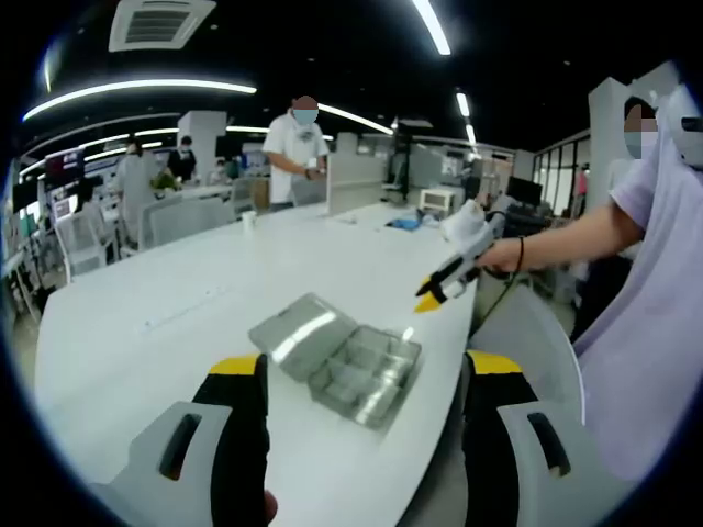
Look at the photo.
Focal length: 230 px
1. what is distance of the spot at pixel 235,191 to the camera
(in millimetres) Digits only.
2550
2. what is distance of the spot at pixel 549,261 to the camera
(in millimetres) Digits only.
294
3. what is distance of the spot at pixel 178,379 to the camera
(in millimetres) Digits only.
264
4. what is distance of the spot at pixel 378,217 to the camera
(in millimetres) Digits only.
1410
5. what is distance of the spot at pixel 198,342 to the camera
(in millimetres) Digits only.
358
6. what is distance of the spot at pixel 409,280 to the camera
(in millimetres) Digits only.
679
